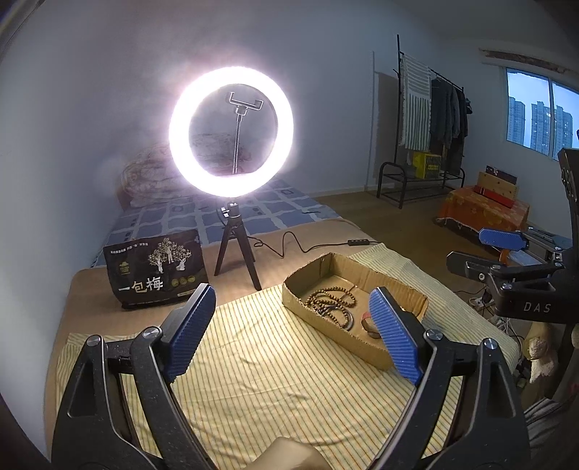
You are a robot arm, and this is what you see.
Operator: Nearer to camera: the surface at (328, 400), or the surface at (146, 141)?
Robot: The surface at (328, 400), I think.
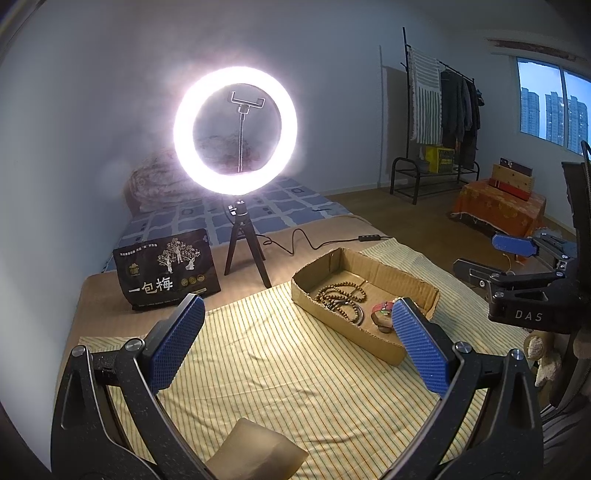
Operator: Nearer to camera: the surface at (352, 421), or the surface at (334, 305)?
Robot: The surface at (352, 421), I think.
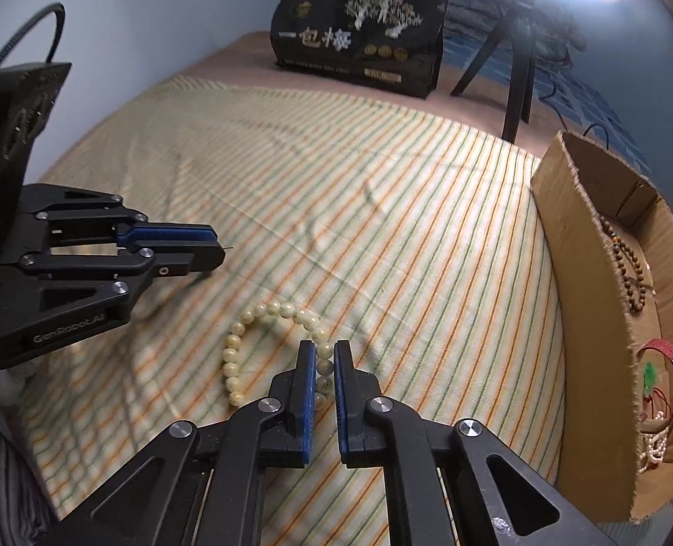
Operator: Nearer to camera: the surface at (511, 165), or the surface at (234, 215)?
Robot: The surface at (234, 215), I think.
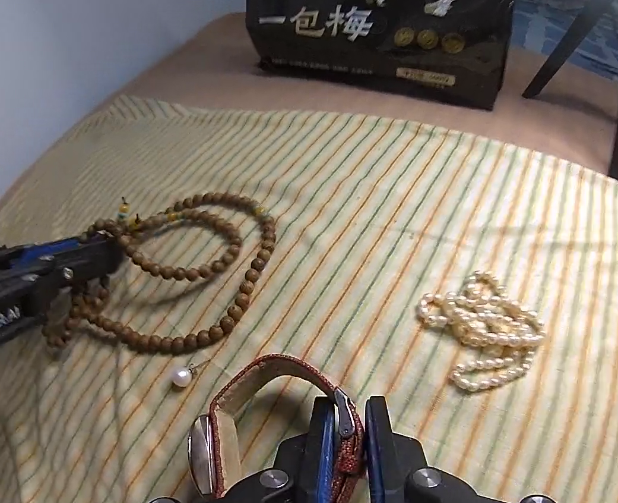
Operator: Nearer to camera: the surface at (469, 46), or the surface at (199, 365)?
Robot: The surface at (199, 365), I think.
